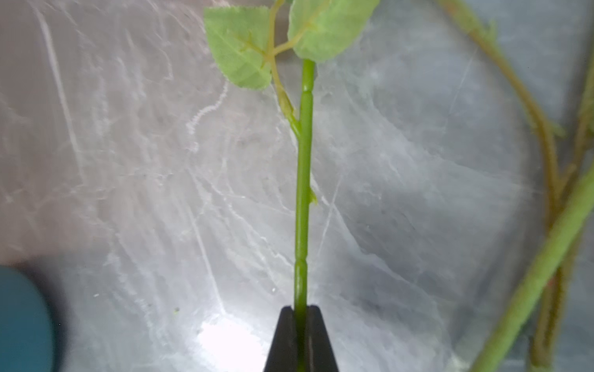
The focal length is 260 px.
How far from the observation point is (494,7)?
11.3 centimetres

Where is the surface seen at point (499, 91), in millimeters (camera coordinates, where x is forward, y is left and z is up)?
(112, -89, 39)

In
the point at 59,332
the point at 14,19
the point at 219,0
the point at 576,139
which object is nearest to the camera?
the point at 576,139

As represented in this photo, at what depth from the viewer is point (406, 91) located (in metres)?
0.123

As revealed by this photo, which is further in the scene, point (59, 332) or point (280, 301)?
point (59, 332)

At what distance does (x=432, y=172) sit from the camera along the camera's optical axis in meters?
0.119

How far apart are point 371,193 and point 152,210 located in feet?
0.412

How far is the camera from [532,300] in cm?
10.0

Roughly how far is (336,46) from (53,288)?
22.0 cm

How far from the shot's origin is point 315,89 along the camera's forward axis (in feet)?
0.440

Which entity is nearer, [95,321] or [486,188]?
[486,188]

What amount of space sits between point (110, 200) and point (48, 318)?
2.94 inches

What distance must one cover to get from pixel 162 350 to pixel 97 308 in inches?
1.99

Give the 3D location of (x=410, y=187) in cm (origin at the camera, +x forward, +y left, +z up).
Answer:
(12.1, -5.2, 0.0)

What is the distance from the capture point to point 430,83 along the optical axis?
0.120 meters

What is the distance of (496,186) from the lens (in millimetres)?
112

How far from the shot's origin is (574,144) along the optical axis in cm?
10.4
